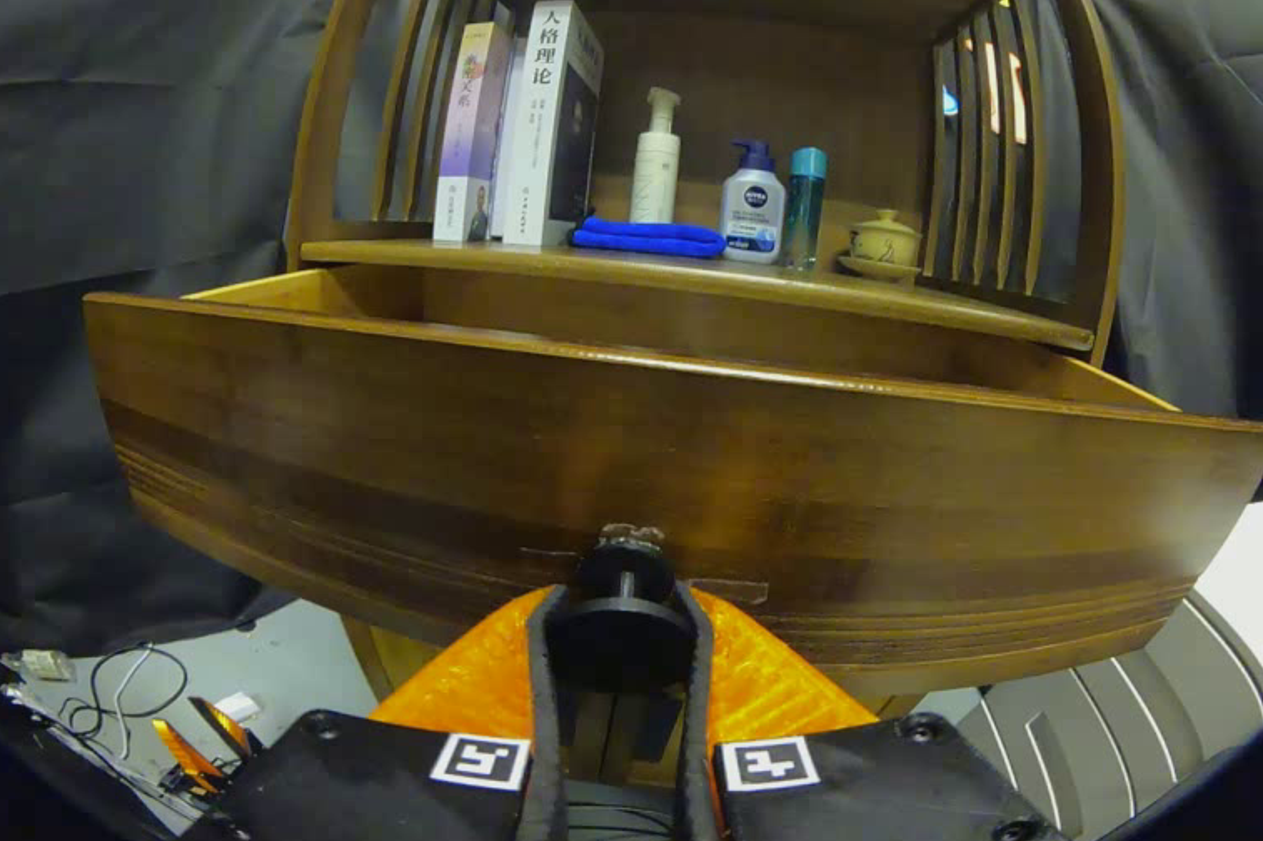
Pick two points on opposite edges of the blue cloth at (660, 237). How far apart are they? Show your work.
Real span ≈ 13.1 cm
Endpoints: (576, 231), (723, 243)
Span in pixels = √((723 - 576)² + (243 - 231)²) = 147 px
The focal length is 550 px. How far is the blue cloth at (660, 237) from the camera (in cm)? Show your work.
Distance from the camera = focal length × real span / span in pixels = 550 × 13.1 / 147 = 49.0 cm
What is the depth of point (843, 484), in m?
0.148
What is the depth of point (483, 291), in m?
0.429
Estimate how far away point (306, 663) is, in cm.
75.4
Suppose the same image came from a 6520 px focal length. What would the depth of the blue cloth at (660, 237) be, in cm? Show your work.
Distance from the camera = focal length × real span / span in pixels = 6520 × 13.1 / 147 = 581.0 cm
